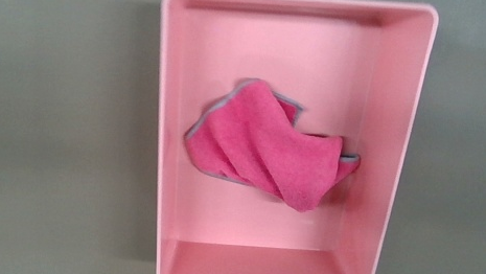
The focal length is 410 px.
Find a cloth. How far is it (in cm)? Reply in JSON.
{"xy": [268, 150], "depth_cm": 46.0}
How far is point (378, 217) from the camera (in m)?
0.44
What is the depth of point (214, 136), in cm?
47.7
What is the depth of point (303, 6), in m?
0.39
